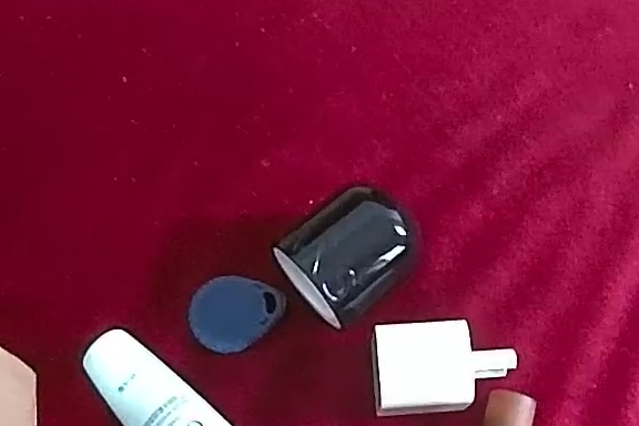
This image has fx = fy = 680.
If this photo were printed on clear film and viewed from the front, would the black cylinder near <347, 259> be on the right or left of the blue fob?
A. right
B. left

A. right

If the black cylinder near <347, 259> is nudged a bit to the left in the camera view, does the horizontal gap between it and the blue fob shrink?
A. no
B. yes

B. yes

